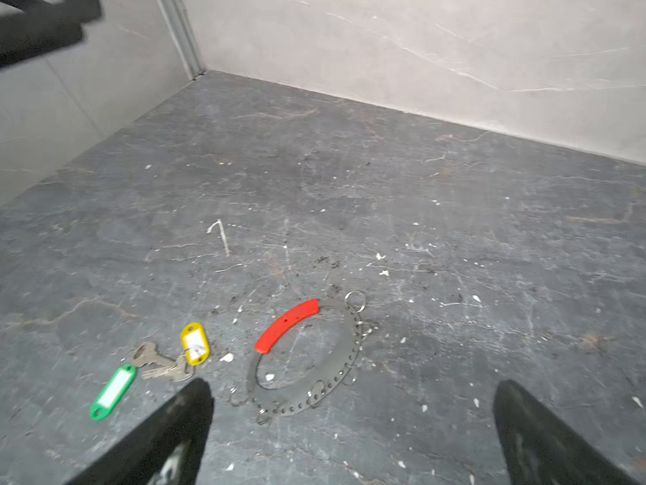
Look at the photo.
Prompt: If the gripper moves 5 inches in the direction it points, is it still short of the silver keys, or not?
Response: yes

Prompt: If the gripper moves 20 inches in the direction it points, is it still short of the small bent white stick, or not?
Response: no

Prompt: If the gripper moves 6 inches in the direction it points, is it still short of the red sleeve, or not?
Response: yes

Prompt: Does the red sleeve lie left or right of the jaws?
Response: I'd say left.

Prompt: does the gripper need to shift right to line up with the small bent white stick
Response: no

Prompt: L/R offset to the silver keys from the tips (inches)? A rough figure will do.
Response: 8 inches left, approximately.

